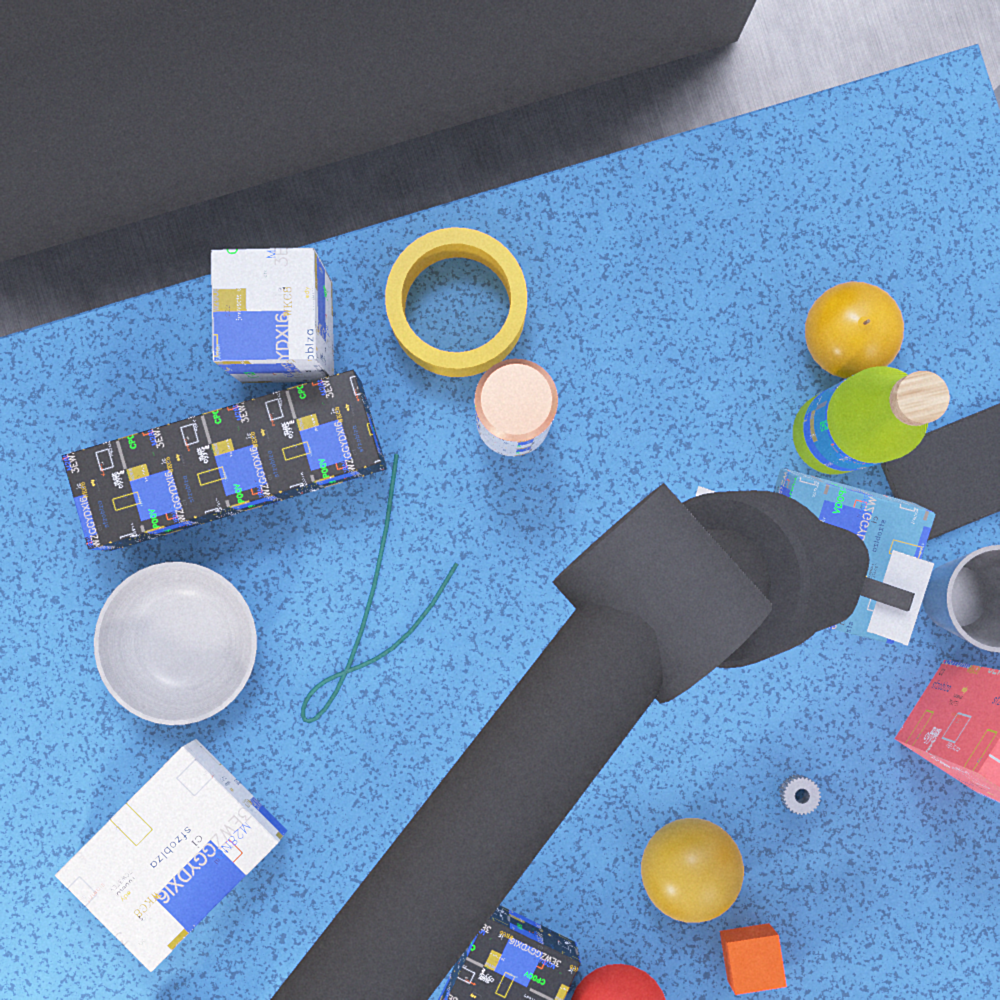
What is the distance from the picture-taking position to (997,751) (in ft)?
3.019

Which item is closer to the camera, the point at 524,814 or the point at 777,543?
the point at 524,814

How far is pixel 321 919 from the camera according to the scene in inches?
43.38

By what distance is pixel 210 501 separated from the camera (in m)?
1.046

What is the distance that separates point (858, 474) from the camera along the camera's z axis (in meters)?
1.119

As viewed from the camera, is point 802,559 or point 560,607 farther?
point 560,607

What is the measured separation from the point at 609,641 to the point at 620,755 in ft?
1.925

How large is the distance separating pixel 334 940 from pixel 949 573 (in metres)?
0.633

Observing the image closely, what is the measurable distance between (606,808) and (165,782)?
30.8 cm

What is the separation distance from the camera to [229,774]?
3.606 feet

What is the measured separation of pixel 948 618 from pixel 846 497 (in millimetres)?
281

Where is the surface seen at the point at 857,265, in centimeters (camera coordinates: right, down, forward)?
(25.9, -17.0, 112.6)

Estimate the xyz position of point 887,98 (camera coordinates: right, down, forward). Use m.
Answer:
(0.282, -0.292, 1.132)

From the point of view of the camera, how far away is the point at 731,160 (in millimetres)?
1129

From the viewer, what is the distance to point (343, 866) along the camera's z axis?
110.4 cm

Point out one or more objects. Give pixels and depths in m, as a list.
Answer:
- ball [692,870]: 1.036 m
- bowl [175,643]: 1.106 m

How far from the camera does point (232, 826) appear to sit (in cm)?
105.4

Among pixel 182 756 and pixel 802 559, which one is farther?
pixel 182 756
